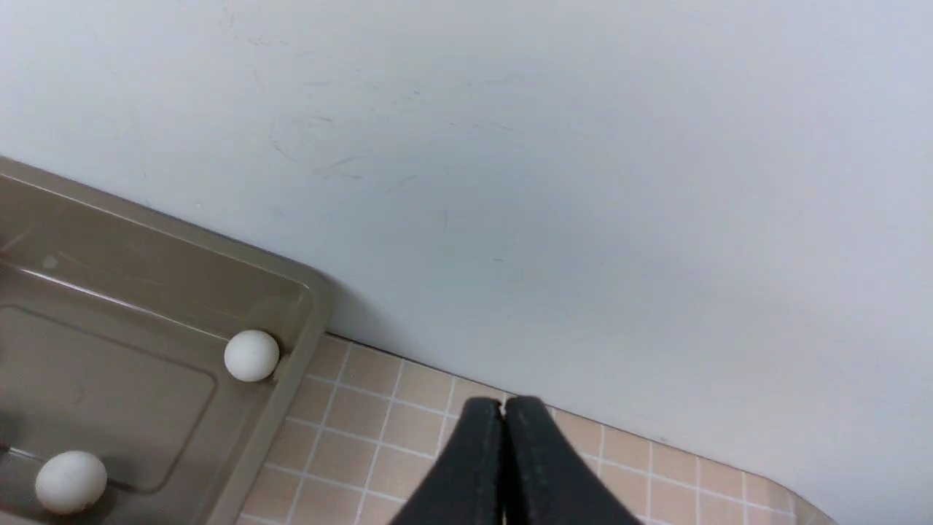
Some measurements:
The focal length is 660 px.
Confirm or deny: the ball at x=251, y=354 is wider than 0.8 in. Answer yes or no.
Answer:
Yes
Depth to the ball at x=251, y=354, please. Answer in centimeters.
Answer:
Around 50.1 cm
